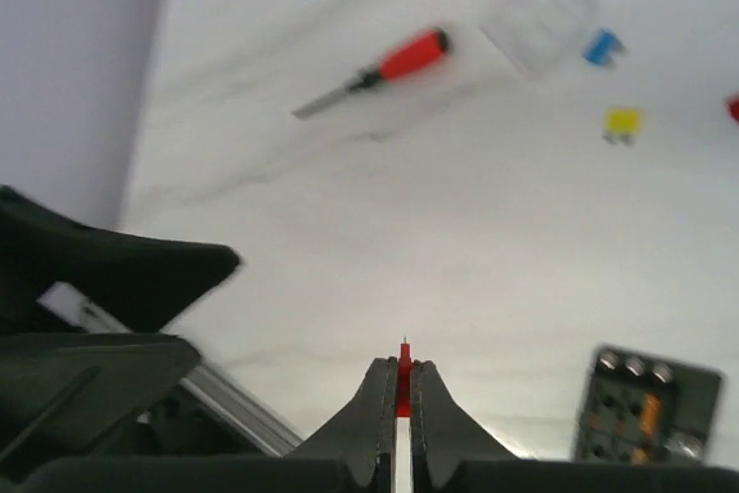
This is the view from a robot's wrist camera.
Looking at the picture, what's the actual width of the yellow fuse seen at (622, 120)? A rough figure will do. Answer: 2 centimeters.
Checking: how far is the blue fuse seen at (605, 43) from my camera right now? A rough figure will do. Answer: 31 centimeters.
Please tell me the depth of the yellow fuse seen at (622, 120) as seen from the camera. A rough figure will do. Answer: 31 centimeters.
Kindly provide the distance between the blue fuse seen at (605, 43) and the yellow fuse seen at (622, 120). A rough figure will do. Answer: 5 centimeters.
